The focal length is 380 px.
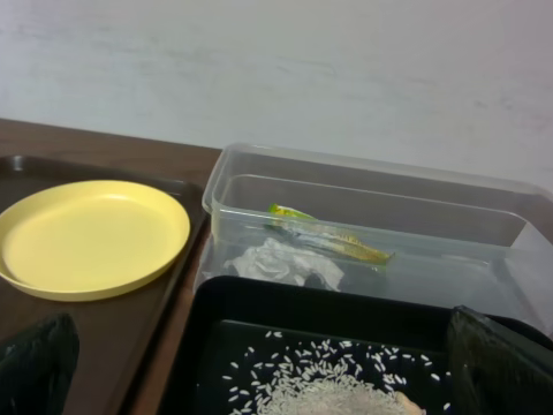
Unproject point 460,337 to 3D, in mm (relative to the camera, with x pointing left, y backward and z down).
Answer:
(-42, -88, 30)

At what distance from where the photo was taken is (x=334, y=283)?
33.1cm

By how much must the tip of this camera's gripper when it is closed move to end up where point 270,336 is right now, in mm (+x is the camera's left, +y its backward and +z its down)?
(-1, -209, 70)

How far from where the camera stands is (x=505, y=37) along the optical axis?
507mm

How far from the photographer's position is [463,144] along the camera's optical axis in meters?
0.583

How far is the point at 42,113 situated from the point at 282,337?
0.553 metres

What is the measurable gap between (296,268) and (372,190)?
123 millimetres

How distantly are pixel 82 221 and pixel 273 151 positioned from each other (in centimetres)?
21.7

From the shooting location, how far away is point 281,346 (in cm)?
29.6

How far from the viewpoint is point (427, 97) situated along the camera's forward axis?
0.551m

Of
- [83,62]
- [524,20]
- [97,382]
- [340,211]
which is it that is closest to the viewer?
[97,382]

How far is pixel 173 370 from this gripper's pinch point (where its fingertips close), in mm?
164

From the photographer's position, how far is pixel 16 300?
0.959 ft

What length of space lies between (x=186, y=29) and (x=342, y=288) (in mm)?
417

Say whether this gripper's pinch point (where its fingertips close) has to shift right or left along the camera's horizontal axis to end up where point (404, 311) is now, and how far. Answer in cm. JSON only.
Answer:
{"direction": "right", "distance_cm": 10.4}

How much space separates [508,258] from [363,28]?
35.2 cm

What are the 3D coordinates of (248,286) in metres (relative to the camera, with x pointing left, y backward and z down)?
(0.023, -0.295, 0.062)

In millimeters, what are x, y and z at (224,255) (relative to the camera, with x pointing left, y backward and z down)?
(47, -333, 43)

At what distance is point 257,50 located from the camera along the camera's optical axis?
1.739ft

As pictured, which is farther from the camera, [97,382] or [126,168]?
[126,168]

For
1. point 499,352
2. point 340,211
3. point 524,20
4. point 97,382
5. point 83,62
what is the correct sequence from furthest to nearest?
point 83,62 > point 524,20 > point 340,211 > point 97,382 > point 499,352

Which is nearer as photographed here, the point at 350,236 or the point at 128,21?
the point at 350,236

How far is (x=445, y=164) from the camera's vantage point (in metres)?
0.601

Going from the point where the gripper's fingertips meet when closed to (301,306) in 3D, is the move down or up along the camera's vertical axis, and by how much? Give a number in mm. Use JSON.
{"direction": "down", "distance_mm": 44}

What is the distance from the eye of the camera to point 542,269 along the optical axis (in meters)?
0.323

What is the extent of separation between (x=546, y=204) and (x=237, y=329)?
0.318 metres
